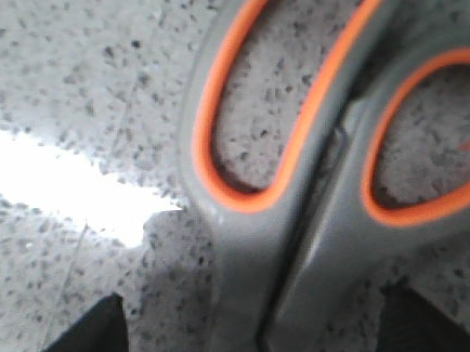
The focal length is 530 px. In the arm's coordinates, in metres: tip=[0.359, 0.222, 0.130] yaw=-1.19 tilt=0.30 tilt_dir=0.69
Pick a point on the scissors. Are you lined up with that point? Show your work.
Scissors: at (285, 209)
Spot straight below the gripper: (261, 320)
Gap right in the picture ≈ 0.006 m
Gap up in the picture ≈ 0.027 m
Picture right, in the arm's axes = (cos(yaw), sin(yaw)) = (cos(-1.19), sin(-1.19)) = (0.372, -0.928)
Picture up, in the arm's axes = (-sin(yaw), cos(yaw)) = (0.928, 0.372)
Move = gap right × picture right + gap up × picture up = 0.006 × (0.372, -0.928) + 0.027 × (0.928, 0.372) = (0.027, 0.004) m
Target = tip + move = (0.359, 0.222) + (0.027, 0.004) = (0.386, 0.226) m
Length of the move = √(0.027² + 0.004²) = 0.027 m
Lined up (within 0.02 m)? 0.027 ≥ 0.02, so no
